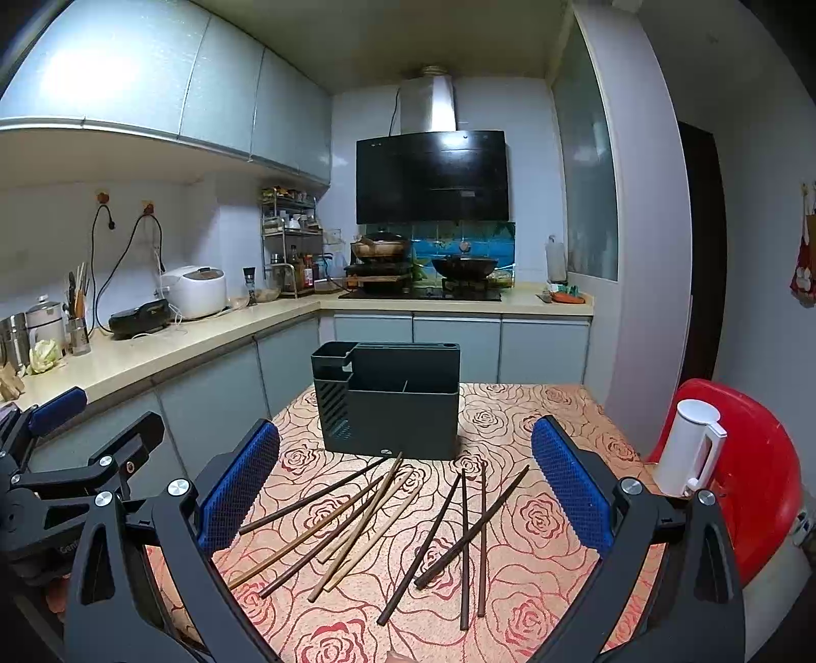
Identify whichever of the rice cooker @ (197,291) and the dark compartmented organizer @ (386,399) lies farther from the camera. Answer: rice cooker
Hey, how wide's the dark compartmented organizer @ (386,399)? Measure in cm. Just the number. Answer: 20.5
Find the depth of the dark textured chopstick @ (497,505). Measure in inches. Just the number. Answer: 13.2
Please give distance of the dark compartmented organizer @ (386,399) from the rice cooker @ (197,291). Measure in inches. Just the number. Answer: 39.9
